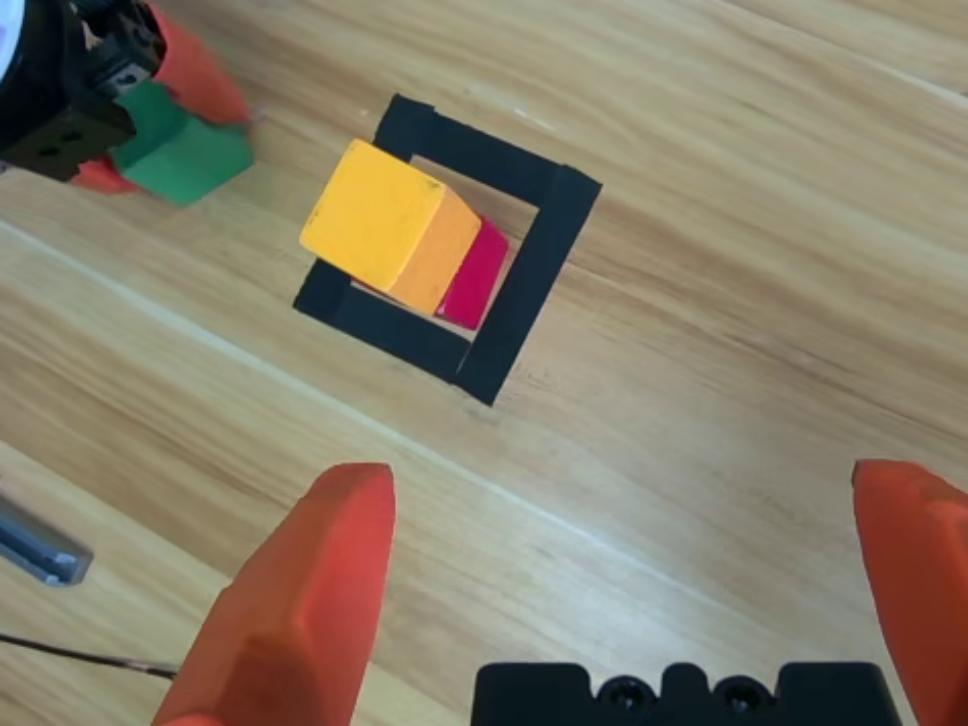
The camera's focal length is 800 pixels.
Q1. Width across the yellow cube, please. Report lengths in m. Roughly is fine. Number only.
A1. 0.05

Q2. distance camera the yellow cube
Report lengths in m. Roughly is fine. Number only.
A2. 0.26

